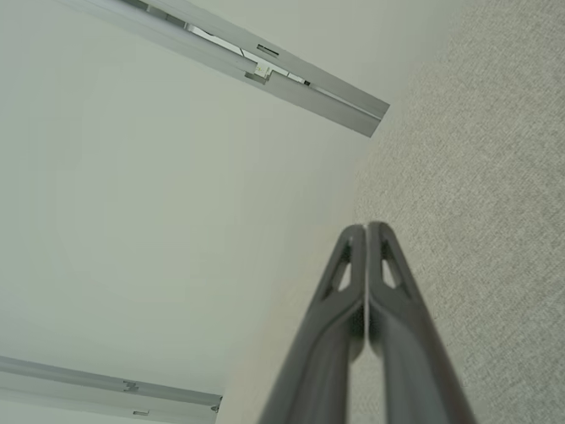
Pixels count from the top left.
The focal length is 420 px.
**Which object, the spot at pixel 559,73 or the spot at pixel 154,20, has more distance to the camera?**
Of the spot at pixel 559,73 and the spot at pixel 154,20, the camera is farther from the spot at pixel 154,20.

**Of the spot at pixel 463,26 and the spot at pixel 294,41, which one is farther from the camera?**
In terms of distance to the camera, between the spot at pixel 294,41 and the spot at pixel 463,26 the larger belongs to the spot at pixel 294,41.

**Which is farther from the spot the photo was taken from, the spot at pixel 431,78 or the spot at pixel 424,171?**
Between the spot at pixel 431,78 and the spot at pixel 424,171, the object deeper in the scene is the spot at pixel 431,78.

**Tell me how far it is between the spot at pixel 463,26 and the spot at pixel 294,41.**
A string stretched from the spot at pixel 463,26 to the spot at pixel 294,41 would measure 0.386 metres.

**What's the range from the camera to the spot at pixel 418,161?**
Measured from the camera, the spot at pixel 418,161 is 0.326 metres away.

